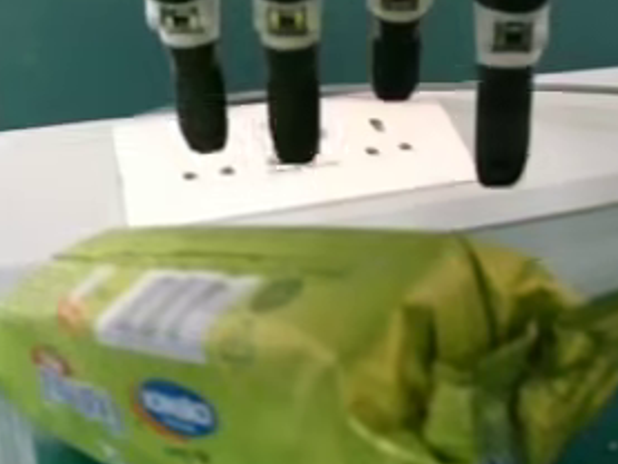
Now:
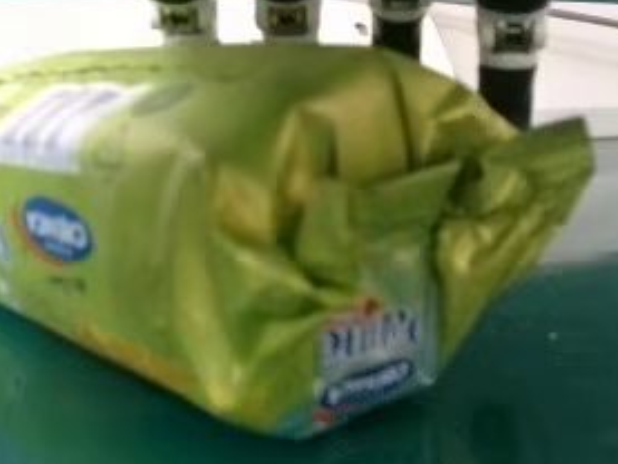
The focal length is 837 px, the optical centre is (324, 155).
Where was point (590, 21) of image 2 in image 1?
[595, 91]
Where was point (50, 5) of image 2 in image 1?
[72, 133]
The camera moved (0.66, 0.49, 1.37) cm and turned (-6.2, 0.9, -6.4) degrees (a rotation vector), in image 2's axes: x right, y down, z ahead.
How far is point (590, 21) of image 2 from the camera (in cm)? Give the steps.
Same point in image 1: (595, 91)
Lens distortion: too large to triangulate
Estimated depth ≈ 57.9 cm
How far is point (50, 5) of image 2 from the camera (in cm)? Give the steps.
Same point in image 1: (72, 133)
Lens distortion: too large to triangulate
Estimated depth ≈ 51.0 cm
